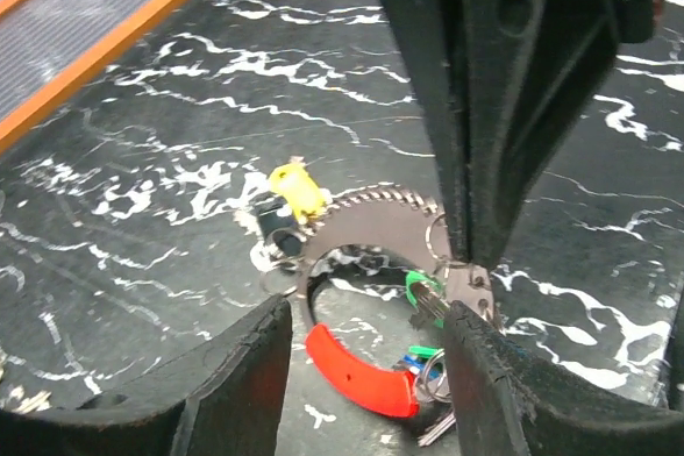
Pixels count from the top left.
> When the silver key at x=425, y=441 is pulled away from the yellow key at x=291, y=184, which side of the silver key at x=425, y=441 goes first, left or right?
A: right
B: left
A
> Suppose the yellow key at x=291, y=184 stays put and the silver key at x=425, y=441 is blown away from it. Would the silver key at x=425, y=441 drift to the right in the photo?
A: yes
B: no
A
